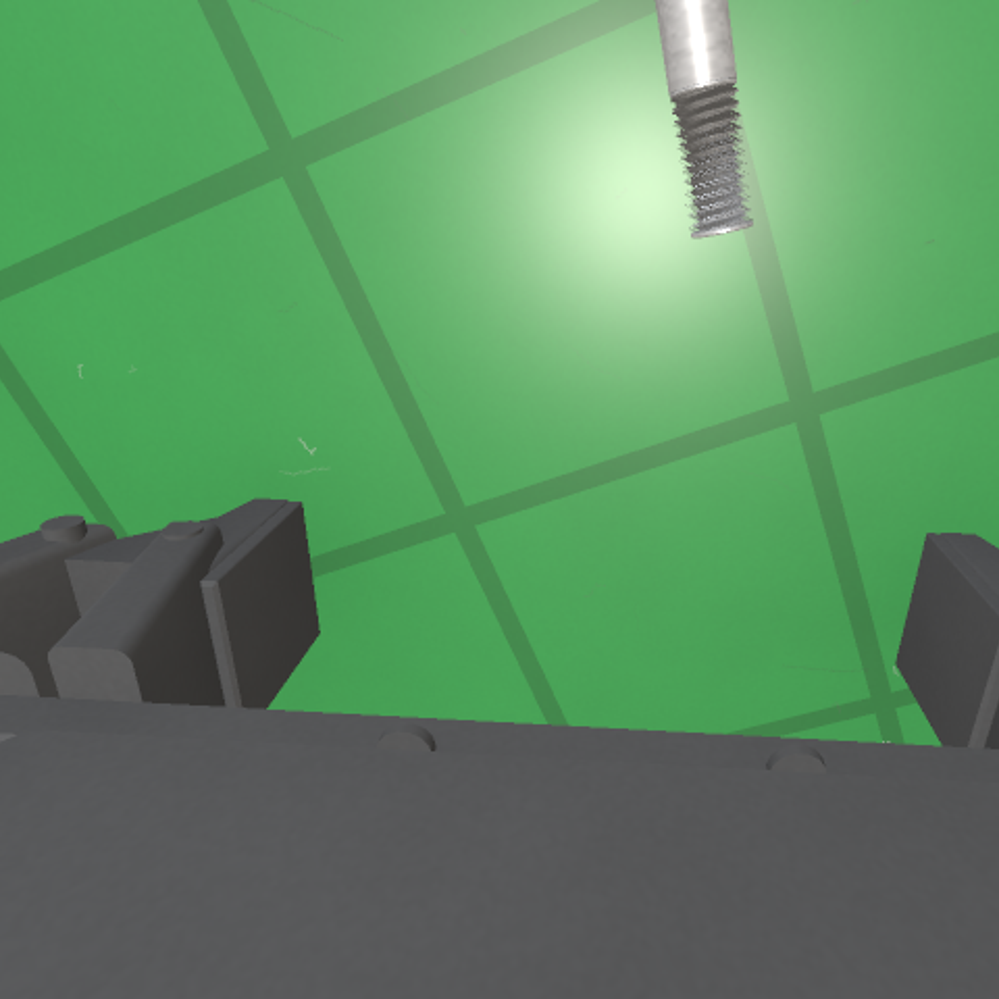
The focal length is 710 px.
[request] Are my finger tips less than 0.04 meters off from the bolt seen at column 704, row 109?
[reply] no
[request] Can you tell me how I should move the hand, sideways, vertically and forward or back, to get to the point at column 26, row 263, in meters? A rough figure will do.
[reply] left by 0.08 meters, up by 0.05 meters, forward by 0.01 meters
[request] Give me the side offset to the point at column 40, row 15, measured from the fingertips. Measure in meters. A rough figure will do.
[reply] left by 0.07 meters
[request] How much higher or lower than the tool line is the point at column 146, row 86, as seen by the wrist camera, in meters? A rough figure will do.
[reply] up by 0.07 meters
[request] Identify whether the point at column 146, row 86 is left or right of the gripper in the image.
[reply] left
